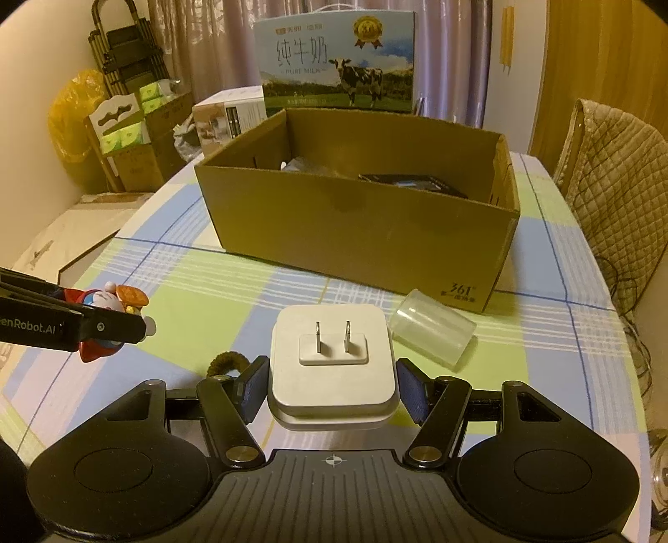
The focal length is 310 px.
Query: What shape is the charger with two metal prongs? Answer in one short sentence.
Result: It is a square block with rounded corners.
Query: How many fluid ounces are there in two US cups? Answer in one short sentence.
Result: Two US cups hold 16 US fluid ounces.
Query: Tell me the distance from the viewpoint to the open cardboard box at pixel (359, 234). I need it in centimeters. Number only.
Result: 28.8
Query: Find the difference in distance from the camera, the white box at pixel (228, 119) versus the white plug charger at pixel (332, 368). I need it in centimeters. Number only.
Result: 42.4
Query: Estimate, in the real 3D scene, the distance from the white plug charger at pixel (332, 368) to point (266, 267). I need it in centimeters. Number only.
Result: 27.3
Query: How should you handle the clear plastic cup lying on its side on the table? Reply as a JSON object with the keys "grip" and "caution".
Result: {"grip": "close gently around its sides", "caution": "it may roll or get squashed if pushed or squeezed hard"}
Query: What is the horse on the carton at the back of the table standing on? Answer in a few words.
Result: It's a cow, on grass.
